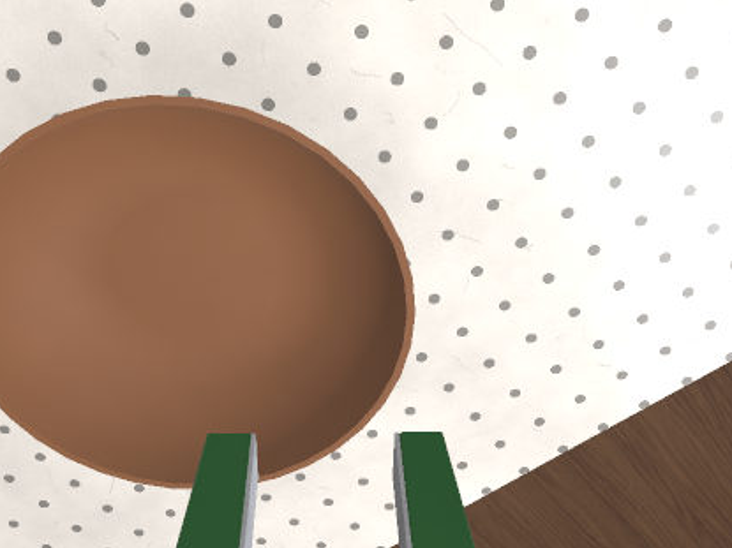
Relative to the camera, the point at (634, 362) sits at a depth of 377 millimeters.
The estimated depth of the bowl at (177, 288) from the camera is 344 millimeters.
Depth comparison of the point at (140, 533) and the point at (327, 59): the farther is the point at (140, 533).
Relative to the camera, the point at (244, 291) sits at a depth of 346 millimeters.
The z-distance from the camera to the point at (92, 483) is 398 millimeters.
The camera's distance to the point at (274, 494) comes out to 406 millimeters.
